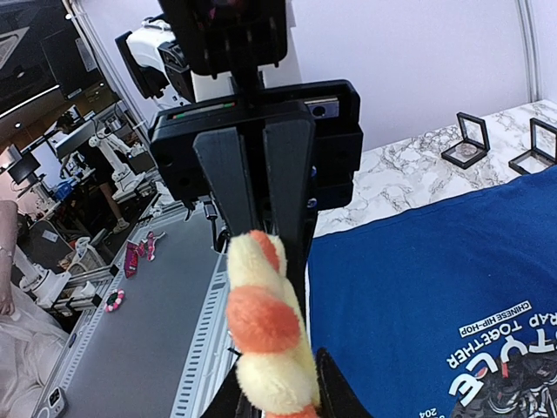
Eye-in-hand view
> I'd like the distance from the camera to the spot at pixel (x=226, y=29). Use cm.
Estimated at 7.8 cm.
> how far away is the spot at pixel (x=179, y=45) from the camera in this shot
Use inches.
Somewhere near 3.2 in.
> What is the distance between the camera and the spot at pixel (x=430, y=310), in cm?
Maybe 30.9 cm.
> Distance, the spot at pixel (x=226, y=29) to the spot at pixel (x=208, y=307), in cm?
The distance is about 49.5 cm.
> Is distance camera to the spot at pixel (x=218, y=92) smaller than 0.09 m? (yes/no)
no
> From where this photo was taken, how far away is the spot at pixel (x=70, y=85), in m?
0.679 m.
